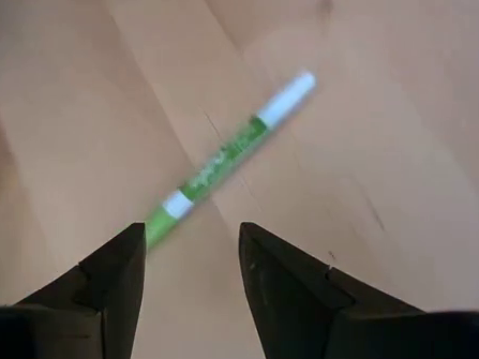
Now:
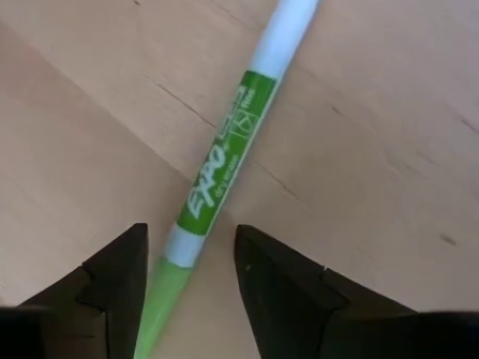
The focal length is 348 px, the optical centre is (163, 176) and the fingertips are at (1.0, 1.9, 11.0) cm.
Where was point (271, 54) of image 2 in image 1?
[273, 112]
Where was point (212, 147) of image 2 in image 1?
[218, 150]
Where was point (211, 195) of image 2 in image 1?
[207, 179]
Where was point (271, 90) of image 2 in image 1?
[263, 131]
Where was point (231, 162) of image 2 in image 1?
[226, 163]
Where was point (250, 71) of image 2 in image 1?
[256, 116]
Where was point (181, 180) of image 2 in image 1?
[189, 165]
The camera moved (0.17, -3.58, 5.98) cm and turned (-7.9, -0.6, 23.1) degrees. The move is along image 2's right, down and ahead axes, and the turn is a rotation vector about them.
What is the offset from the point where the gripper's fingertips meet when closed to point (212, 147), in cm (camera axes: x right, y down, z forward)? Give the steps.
Same point in image 1: (218, 150)
Lens distortion: small
Corrected for the turn = (218, 150) rotated by (7.9, 0.6, -23.1) degrees = (198, 81)
Disparity in y = 81 − 147 = -66 px
Pixels from centre = 81 − 176 = -95 px
Depth = (focal length × move down − pixels from centre × move ahead) ÷ disparity = (348 × (-3.58) − (-95) × 5.98) ÷ (-66) = (-1245.84 − (-568.1)) ÷ (-66) = -677.74 ÷ (-66) = 10.3 cm
Right of the camera = (x − centre x) × depth ÷ focal length = (212 − 163) × 10.3 ÷ 348 = 1.5 cm
Down from the camera = (y − centre y) × depth ÷ focal length = (147 − 176) × 10.3 ÷ 348 = -0.9 cm
Offset = (right, down, depth) − fingertips = (1.5, -0.9, 10.3) − (1.0, 1.9, 11.0) = (0.5, -2.8, -0.7) cm
If I closed now, would that point be between the fingertips? no
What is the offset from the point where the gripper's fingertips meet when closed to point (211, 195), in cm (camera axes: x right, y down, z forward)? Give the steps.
Same point in image 1: (207, 179)
Lens distortion: small
Corrected for the turn = (207, 179) rotated by (7.9, 0.6, -23.1) degrees = (199, 113)
Disparity in y = 113 − 195 = -82 px
Pixels from centre = 113 − 176 = -63 px
Depth = (focal length × move down − pixels from centre × move ahead) ÷ disparity = (348 × (-3.58) − (-63) × 5.98) ÷ (-82) = (-1245.84 − (-376.74)) ÷ (-82) = -869.1 ÷ (-82) = 10.6 cm
Right of the camera = (x − centre x) × depth ÷ focal length = (211 − 163) × 10.6 ÷ 348 = 1.5 cm
Down from the camera = (y − centre y) × depth ÷ focal length = (195 − 176) × 10.6 ÷ 348 = 0.6 cm
Offset = (right, down, depth) − fingertips = (1.5, 0.6, 10.6) − (1.0, 1.9, 11.0) = (0.5, -1.3, -0.4) cm
If I closed now, would that point be between the fingertips? maybe
